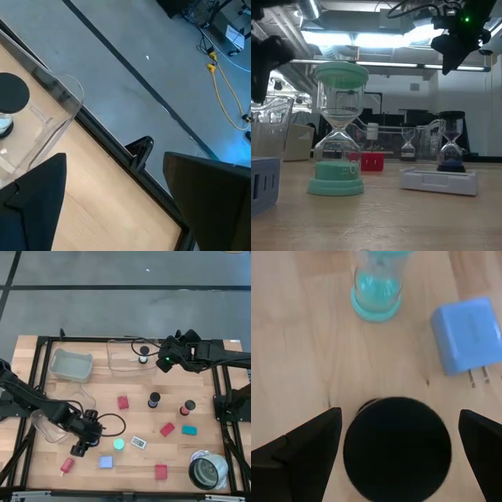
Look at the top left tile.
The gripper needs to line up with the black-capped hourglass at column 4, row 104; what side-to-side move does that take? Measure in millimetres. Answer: Left 107 mm
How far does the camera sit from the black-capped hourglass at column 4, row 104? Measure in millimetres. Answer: 234 mm
